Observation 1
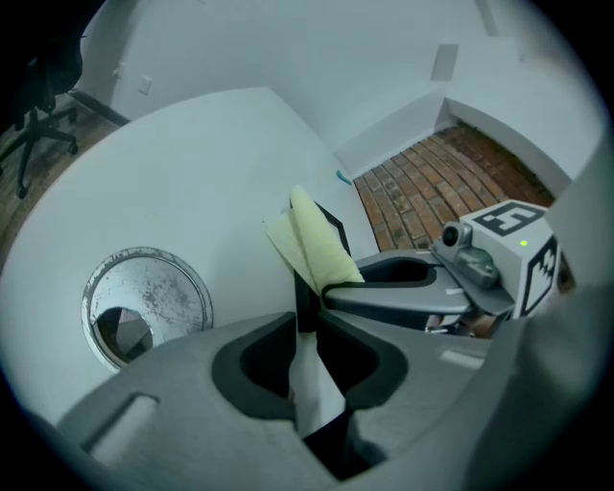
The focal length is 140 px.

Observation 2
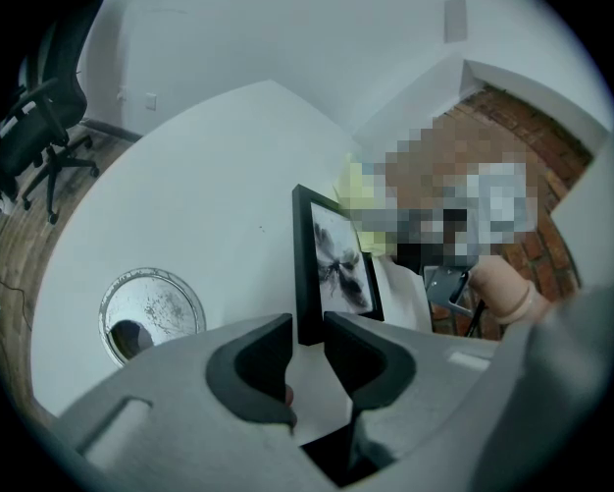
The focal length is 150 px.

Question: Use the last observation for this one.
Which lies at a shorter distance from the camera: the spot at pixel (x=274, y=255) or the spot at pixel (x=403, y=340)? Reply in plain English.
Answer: Out of the spot at pixel (x=274, y=255) and the spot at pixel (x=403, y=340), closest to the camera is the spot at pixel (x=403, y=340).

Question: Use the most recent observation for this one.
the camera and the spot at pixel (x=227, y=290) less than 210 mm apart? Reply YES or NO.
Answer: YES

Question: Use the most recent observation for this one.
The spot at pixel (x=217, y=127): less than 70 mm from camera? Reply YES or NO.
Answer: NO

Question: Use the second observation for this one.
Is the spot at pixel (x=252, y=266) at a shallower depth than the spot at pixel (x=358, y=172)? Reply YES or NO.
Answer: YES

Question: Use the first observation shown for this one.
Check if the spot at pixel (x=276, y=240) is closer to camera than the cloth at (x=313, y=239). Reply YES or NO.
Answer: NO

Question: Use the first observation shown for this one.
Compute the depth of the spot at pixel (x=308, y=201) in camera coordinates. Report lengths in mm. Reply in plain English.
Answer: In camera coordinates, the spot at pixel (x=308, y=201) has a depth of 104 mm.

